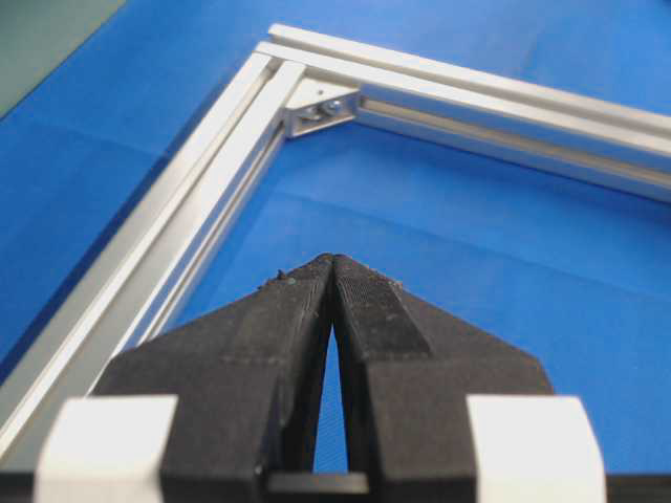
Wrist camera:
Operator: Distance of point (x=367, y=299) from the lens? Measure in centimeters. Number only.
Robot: 11.0
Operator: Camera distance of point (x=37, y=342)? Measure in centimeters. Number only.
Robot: 22.5
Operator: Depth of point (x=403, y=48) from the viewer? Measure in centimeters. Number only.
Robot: 40.4
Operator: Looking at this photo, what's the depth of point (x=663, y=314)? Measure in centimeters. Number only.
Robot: 28.3
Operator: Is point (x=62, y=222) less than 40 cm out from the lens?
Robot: yes
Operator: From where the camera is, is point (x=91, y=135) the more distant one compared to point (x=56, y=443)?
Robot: yes
